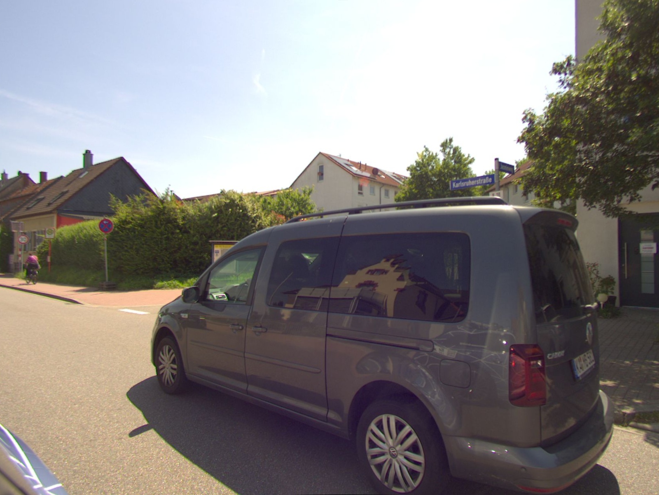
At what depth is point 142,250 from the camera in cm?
1800

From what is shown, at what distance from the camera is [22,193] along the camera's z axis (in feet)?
158

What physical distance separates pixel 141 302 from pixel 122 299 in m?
1.49

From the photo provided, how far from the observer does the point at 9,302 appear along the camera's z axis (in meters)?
15.0

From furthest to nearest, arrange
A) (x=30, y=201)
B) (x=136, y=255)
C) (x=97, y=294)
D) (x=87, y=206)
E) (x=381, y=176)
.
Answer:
(x=381, y=176), (x=30, y=201), (x=87, y=206), (x=136, y=255), (x=97, y=294)

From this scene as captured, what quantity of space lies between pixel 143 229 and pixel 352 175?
3309 cm

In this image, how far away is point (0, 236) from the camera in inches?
1539

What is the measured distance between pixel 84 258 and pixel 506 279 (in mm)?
24155

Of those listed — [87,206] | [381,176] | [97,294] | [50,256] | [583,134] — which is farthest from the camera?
[381,176]

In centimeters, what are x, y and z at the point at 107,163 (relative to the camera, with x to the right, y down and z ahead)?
(-1929, -709, 3656)

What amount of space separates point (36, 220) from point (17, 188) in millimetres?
21556

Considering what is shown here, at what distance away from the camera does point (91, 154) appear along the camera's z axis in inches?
1519

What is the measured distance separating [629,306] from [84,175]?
43.0 m

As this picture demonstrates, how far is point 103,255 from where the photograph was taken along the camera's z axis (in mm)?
19277

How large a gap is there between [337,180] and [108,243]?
34.4 metres

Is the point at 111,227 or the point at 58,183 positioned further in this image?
the point at 58,183

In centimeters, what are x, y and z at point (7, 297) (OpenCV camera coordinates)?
(-1286, 193, 1699)

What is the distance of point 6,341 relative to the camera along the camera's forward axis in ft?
24.3

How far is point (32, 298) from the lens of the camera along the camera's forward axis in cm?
1652

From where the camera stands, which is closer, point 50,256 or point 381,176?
point 50,256

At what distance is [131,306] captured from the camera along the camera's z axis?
12978 millimetres

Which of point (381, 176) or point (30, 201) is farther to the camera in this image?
point (381, 176)

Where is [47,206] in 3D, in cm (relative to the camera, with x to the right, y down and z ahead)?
(-2239, -316, 3368)
